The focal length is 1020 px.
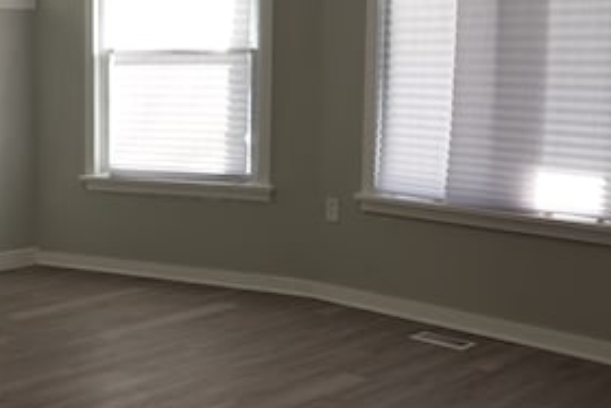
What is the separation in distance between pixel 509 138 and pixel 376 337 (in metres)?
1.09

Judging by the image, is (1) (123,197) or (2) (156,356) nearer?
(2) (156,356)

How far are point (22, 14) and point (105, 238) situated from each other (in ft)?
4.74

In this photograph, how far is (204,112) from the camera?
574cm

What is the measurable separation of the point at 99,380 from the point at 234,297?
1502mm

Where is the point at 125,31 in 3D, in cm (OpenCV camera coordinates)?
(-104, -100, 584)

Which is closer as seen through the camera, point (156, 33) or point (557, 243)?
point (557, 243)

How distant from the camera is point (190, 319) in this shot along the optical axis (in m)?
5.08

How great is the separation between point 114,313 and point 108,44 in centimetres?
167

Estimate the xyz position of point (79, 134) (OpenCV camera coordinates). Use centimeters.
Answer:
(-134, -41, 599)

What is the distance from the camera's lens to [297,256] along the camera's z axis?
564cm

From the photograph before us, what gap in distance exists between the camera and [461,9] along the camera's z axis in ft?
16.1

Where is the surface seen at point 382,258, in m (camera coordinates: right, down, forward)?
(0.38, 0.27, 5.33)

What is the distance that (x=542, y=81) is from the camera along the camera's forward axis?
185 inches

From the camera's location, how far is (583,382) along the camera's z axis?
4365 mm

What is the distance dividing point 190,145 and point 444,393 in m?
2.28

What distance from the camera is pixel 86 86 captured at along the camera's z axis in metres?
5.93

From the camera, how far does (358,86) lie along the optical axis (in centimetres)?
529

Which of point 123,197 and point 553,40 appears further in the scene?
point 123,197

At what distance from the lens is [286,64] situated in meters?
5.49

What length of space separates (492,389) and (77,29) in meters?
3.18
